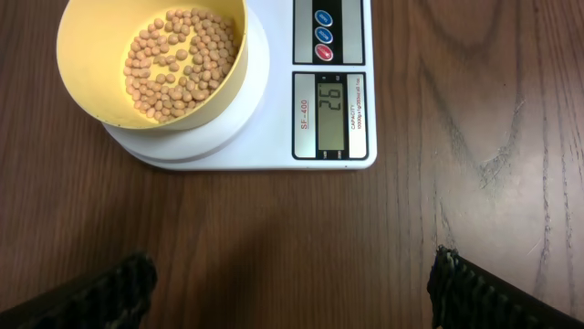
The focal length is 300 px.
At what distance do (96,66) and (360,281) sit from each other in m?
0.236

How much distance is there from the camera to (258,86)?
20.6cm

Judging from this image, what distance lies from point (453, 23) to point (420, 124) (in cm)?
9.2

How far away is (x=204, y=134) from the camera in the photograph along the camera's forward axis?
0.653 feet

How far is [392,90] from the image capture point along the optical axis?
0.236 m

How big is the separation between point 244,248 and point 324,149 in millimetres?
96

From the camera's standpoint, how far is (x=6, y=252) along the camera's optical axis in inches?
9.84

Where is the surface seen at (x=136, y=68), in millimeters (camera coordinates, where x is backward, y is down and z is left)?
(-217, -71, 116)

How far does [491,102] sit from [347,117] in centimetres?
11.3

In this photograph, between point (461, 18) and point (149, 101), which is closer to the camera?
point (149, 101)

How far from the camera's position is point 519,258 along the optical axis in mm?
203

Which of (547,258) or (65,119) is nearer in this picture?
(547,258)

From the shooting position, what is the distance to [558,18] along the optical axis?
0.760 ft

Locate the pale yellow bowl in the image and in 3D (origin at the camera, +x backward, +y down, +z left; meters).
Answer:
[92,64], at (-0.196, -0.067, 0.135)

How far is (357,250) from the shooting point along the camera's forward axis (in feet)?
0.709

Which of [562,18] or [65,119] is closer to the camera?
[562,18]

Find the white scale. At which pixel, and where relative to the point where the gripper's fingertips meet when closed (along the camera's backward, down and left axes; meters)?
[275,110], offset (-0.126, -0.074, 0.013)

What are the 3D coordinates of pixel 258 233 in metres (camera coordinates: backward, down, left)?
(-0.227, 0.052, 0.027)

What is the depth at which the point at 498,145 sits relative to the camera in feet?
0.718
